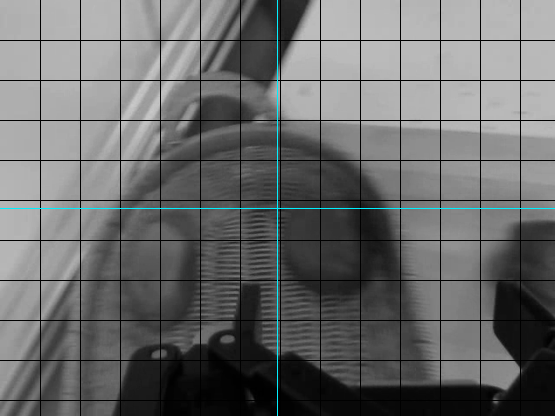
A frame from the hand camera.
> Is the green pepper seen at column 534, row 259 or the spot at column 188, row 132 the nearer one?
the green pepper seen at column 534, row 259
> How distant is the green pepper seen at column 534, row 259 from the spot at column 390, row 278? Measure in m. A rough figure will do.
around 0.10 m
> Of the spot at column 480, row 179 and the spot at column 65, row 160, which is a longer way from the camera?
the spot at column 65, row 160
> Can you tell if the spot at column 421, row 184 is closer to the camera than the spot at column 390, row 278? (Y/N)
N
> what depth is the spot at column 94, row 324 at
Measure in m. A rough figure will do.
around 0.42 m
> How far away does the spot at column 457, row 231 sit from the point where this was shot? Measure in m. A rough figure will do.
around 0.45 m
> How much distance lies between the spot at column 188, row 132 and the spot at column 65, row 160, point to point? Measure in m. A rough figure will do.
around 0.15 m
